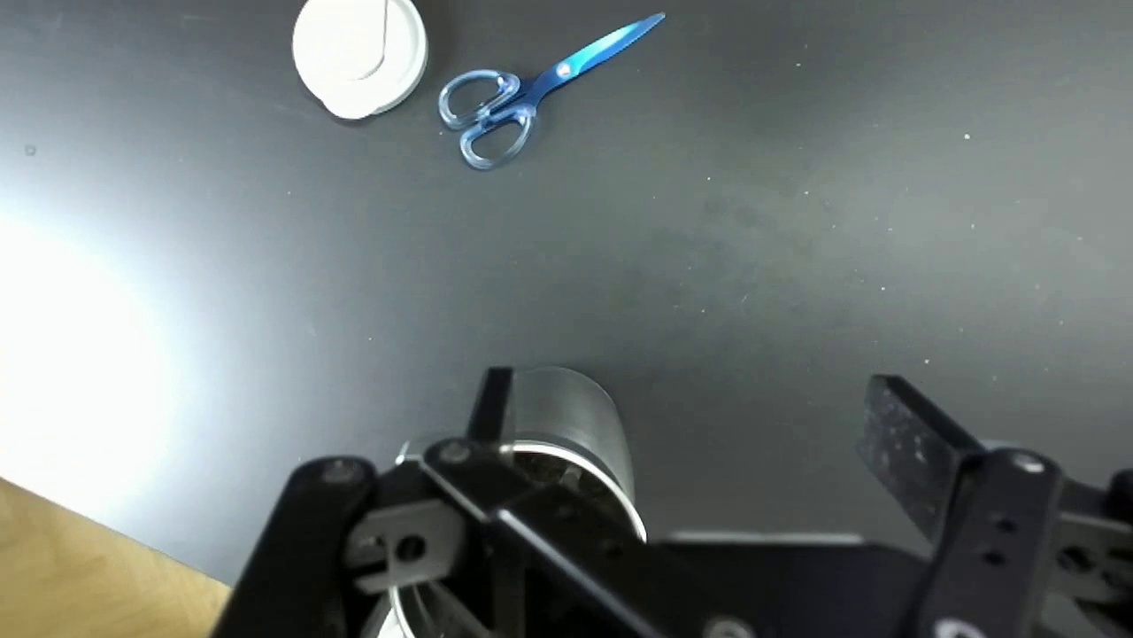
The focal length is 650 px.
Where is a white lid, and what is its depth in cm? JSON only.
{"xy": [359, 45], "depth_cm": 42.1}
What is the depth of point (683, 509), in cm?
43.9
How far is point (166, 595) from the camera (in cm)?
120.1
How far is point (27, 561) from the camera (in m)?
1.203
